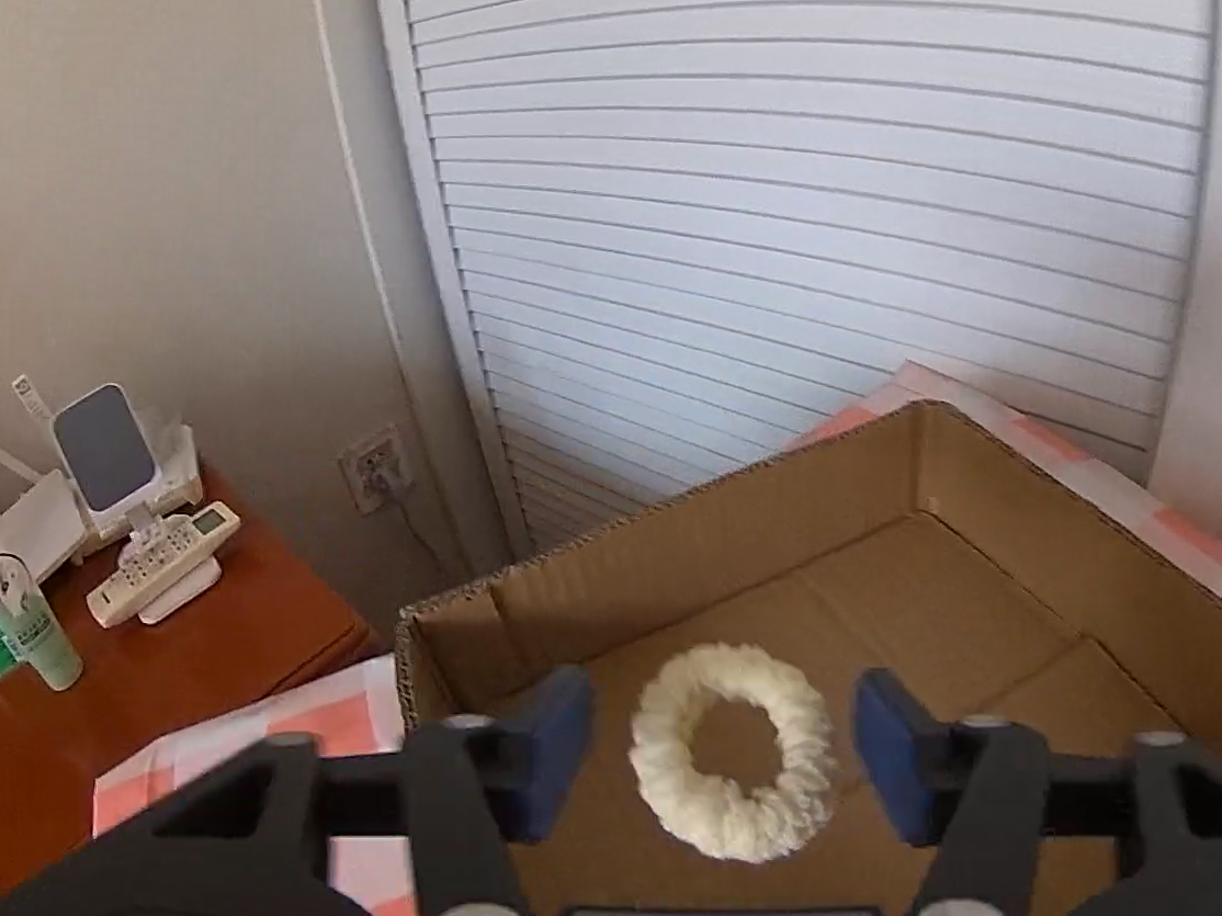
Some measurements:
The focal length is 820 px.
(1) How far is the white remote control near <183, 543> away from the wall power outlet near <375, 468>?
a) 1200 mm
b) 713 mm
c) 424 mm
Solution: c)
